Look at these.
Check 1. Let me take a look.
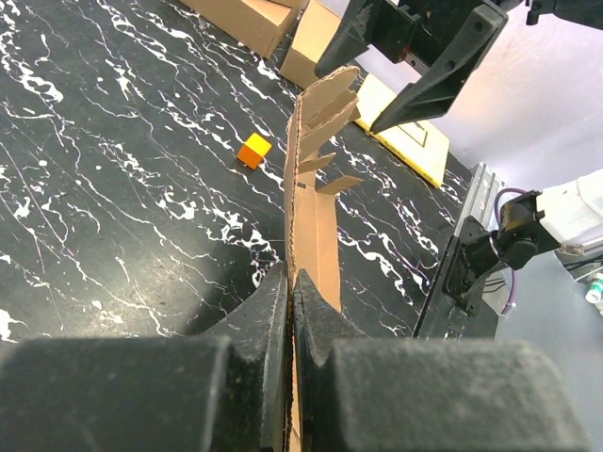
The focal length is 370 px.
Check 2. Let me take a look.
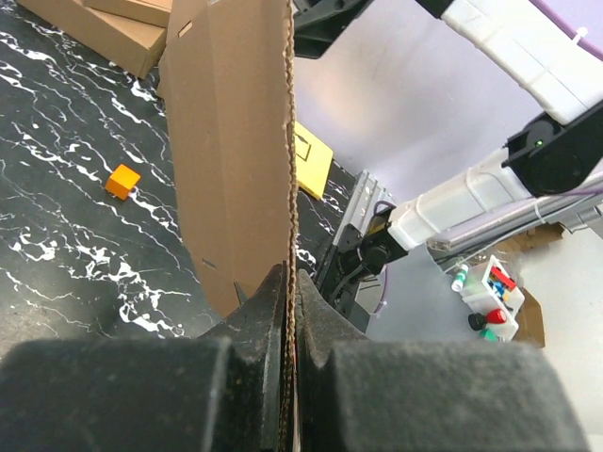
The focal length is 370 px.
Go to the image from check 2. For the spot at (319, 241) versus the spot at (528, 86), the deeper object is the spot at (319, 241).
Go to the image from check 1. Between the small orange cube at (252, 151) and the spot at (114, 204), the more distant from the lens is the small orange cube at (252, 151).
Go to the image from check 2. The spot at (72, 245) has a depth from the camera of 429mm.
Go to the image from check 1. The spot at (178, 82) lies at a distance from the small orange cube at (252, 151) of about 145mm.
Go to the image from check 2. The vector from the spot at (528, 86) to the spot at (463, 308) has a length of 634mm.
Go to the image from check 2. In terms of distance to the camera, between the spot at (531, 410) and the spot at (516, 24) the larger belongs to the spot at (516, 24).
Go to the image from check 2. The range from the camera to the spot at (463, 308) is 896mm.
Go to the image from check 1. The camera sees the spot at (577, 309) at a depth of 738mm.
